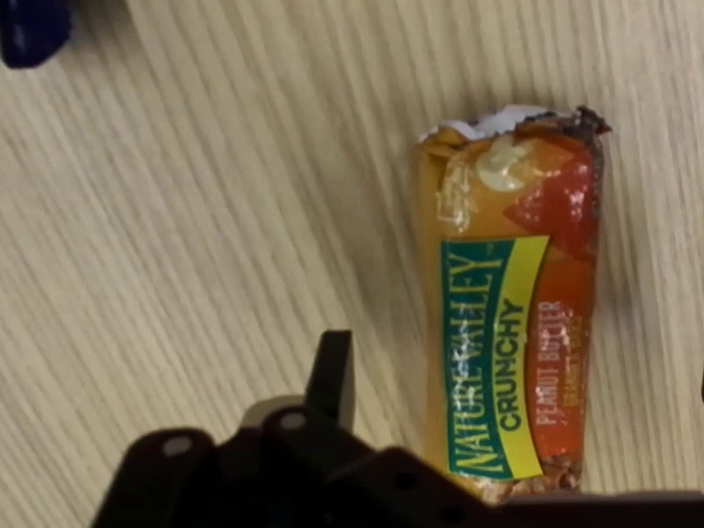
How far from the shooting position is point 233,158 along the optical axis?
6.54 inches

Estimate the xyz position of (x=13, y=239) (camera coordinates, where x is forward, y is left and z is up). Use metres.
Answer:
(0.175, 0.086, 0.006)

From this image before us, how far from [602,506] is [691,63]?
0.12 metres

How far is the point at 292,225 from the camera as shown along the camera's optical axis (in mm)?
172

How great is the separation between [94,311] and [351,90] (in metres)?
0.09

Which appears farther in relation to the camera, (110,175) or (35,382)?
(35,382)

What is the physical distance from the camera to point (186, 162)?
0.17m

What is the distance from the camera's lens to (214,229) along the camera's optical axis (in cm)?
17.3

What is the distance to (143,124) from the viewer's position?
16.4 centimetres

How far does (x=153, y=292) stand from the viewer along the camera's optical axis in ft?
0.59

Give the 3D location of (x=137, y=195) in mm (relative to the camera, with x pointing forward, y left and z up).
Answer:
(170, 53, 17)

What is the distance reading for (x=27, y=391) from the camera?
0.19 meters

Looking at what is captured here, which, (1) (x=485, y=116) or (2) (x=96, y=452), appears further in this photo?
(2) (x=96, y=452)

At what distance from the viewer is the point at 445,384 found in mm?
160

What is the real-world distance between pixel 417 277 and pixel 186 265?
0.06 metres

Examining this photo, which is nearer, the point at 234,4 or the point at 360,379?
the point at 234,4

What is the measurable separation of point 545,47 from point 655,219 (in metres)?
0.05

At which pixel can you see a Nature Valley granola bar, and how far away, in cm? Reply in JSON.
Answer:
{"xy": [514, 322], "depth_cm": 15.1}
